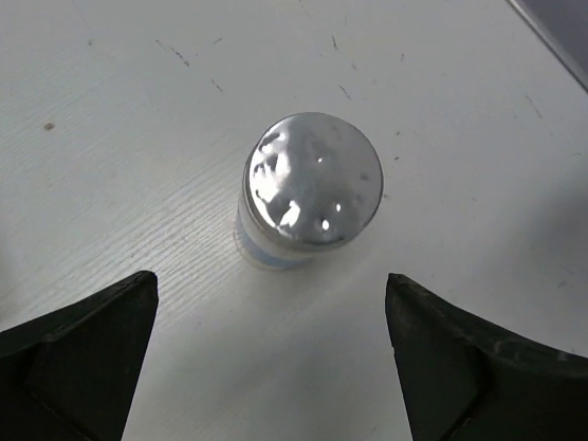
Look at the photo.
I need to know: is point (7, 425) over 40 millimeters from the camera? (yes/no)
yes
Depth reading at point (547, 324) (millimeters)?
339 millimeters
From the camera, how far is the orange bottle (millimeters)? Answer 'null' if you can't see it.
null
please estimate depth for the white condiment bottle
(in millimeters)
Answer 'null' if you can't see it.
169 millimeters
